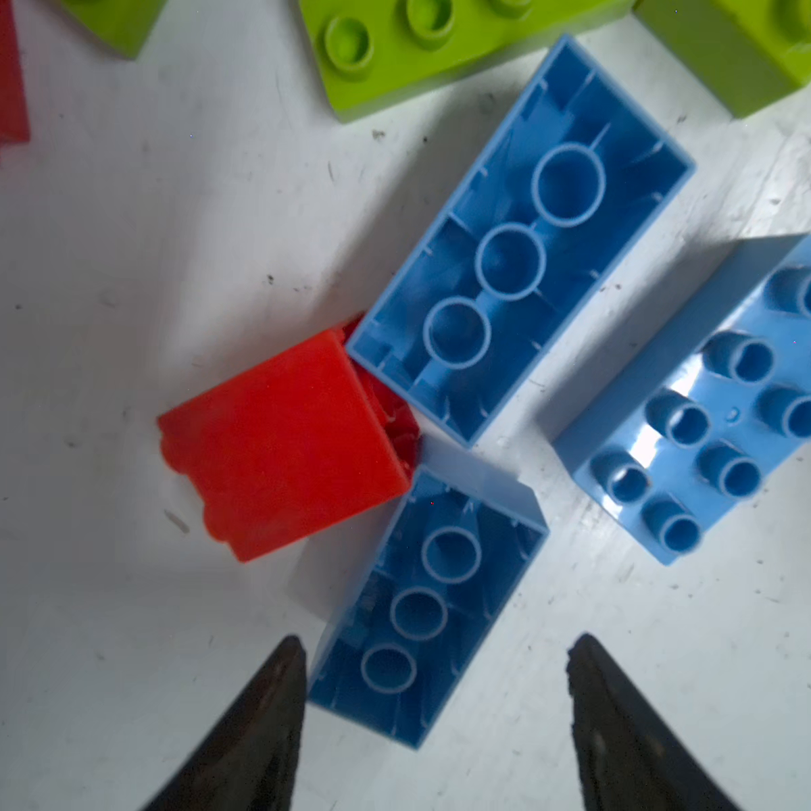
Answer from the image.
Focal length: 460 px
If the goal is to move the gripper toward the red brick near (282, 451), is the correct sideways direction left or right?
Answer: left
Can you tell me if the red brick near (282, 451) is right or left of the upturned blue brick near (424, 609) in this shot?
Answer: left
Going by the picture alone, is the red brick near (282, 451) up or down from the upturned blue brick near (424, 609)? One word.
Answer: up
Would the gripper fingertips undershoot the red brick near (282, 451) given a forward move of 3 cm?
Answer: no
